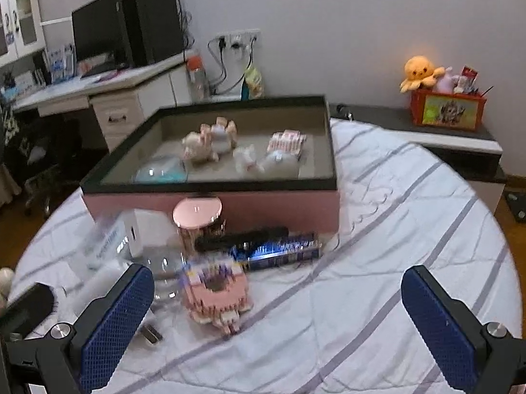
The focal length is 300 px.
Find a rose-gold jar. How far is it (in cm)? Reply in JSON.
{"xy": [197, 215], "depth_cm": 24.1}
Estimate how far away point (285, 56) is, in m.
1.365
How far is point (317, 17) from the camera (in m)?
1.215
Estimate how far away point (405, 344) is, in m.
0.168
